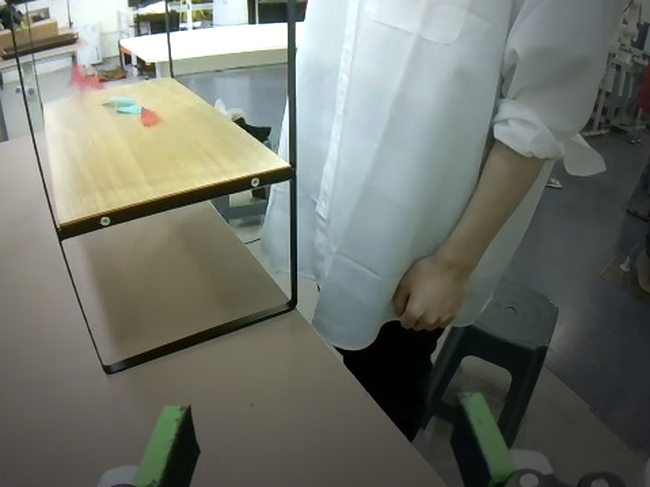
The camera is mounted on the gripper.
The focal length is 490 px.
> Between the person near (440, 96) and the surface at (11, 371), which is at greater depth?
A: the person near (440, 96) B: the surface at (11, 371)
A
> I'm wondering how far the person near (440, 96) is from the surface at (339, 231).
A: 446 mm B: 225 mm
B
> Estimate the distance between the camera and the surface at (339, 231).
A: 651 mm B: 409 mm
A
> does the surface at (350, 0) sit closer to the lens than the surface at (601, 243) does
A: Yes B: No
A
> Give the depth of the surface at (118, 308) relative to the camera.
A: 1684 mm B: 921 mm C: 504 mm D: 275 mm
C
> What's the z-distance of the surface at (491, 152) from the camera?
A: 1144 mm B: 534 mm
B
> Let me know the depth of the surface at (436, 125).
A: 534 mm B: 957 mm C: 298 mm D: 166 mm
A
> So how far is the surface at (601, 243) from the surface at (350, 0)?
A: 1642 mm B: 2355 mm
B
